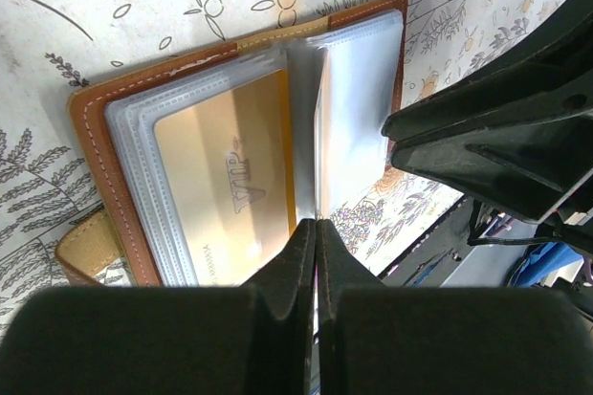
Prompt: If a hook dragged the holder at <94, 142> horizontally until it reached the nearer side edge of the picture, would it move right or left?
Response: Left

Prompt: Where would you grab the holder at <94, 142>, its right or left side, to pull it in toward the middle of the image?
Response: Right

